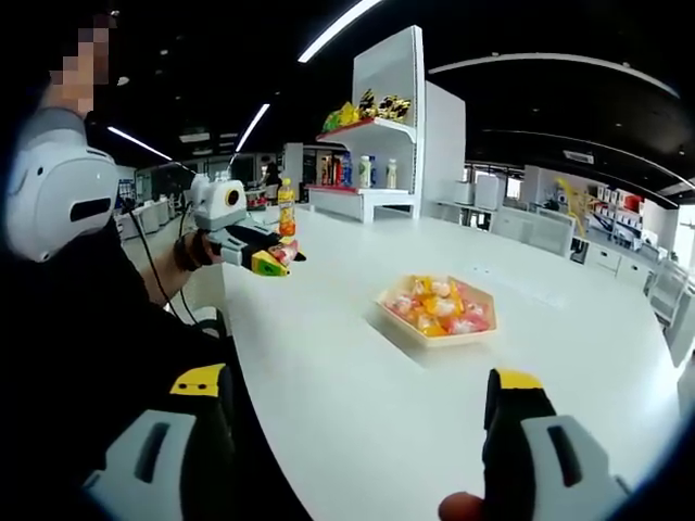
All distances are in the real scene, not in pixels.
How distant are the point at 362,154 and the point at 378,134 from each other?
10.72 inches

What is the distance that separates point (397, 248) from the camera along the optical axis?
2.397ft

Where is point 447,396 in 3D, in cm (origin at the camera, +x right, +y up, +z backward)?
(10.3, -15.3, -21.2)

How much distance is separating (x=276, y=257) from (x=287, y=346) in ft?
0.407

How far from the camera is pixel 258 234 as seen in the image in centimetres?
31.7

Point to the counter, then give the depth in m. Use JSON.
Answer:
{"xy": [358, 369], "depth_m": 0.259}

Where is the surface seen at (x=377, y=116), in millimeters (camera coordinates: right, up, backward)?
(103, 739, -998)

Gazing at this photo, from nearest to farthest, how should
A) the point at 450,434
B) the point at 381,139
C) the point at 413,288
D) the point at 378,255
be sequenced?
the point at 450,434
the point at 413,288
the point at 378,255
the point at 381,139

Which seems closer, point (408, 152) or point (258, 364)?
point (258, 364)

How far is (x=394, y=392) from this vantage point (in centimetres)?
22.5

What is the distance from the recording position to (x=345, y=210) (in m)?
1.217

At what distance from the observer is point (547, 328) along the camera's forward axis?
306 mm

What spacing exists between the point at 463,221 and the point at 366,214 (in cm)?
268.5

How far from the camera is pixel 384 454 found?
0.151 meters

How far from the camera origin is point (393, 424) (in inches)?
7.22

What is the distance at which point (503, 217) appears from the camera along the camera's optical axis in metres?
1.021

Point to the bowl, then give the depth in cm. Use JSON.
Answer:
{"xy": [438, 307], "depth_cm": 32.5}

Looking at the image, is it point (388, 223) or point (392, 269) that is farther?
point (388, 223)

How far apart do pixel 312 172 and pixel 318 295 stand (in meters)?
6.982
